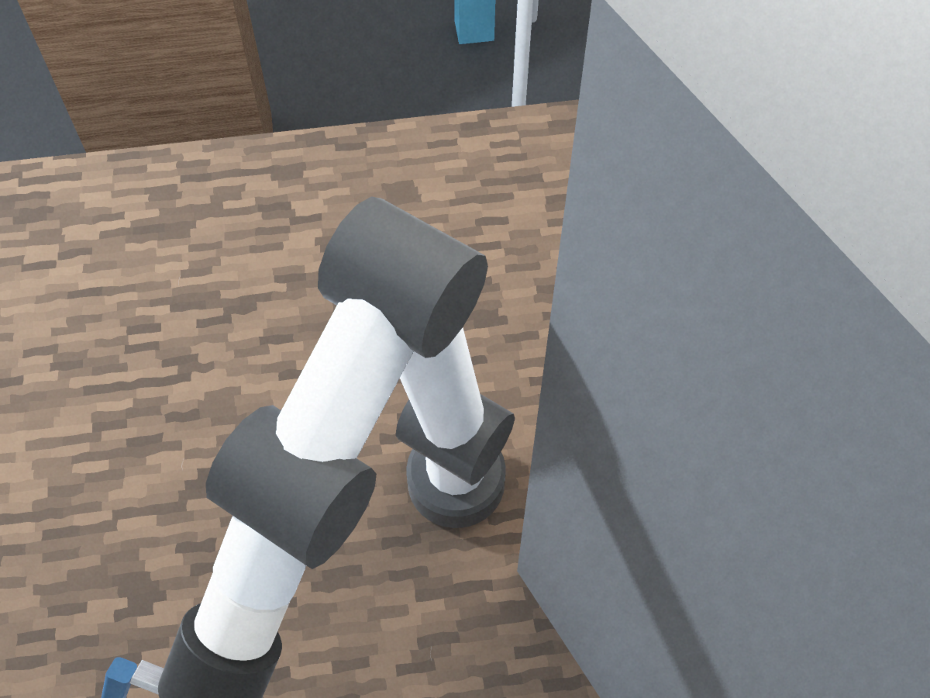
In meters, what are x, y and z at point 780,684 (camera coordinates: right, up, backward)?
(0.154, -0.164, -0.541)

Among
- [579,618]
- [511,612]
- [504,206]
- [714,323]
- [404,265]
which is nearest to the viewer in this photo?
[714,323]

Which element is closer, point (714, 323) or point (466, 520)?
point (714, 323)

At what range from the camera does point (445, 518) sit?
37.03 inches

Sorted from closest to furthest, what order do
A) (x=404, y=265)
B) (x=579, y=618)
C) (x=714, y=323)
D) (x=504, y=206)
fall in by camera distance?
(x=714, y=323)
(x=404, y=265)
(x=579, y=618)
(x=504, y=206)

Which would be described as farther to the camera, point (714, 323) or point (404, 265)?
point (404, 265)

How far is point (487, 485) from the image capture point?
0.944 metres

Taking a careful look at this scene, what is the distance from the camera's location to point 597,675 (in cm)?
86.5

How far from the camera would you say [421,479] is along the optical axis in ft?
3.105

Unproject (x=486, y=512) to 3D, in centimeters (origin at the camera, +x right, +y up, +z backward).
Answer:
(1.8, -14.0, -94.9)

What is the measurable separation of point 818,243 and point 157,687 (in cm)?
50.9

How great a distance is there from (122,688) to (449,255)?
0.341 m

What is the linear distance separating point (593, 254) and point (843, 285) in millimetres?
168

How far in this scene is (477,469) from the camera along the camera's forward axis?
2.822ft

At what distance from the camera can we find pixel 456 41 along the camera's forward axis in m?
2.509

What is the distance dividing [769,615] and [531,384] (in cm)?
53.2

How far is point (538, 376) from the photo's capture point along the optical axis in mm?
1036

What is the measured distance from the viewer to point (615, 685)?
0.828 m

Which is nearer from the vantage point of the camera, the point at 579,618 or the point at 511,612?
the point at 579,618

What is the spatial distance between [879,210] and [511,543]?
652mm

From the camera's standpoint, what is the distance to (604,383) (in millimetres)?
561

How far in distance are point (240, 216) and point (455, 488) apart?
389 mm

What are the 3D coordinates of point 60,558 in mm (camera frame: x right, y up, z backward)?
(-346, -179, -947)
